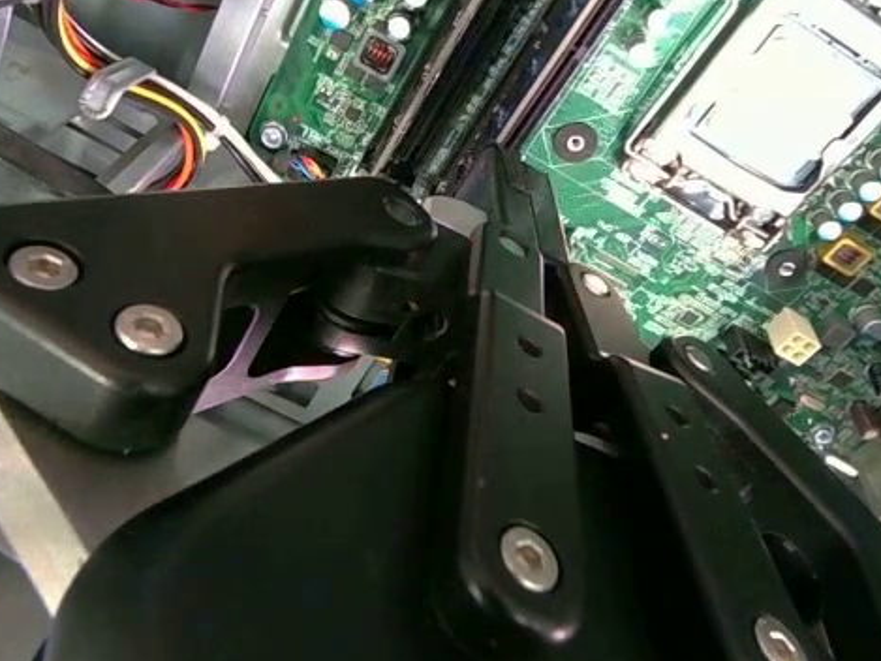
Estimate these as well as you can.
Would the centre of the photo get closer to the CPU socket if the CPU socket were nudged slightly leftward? yes
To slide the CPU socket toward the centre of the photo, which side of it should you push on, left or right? right
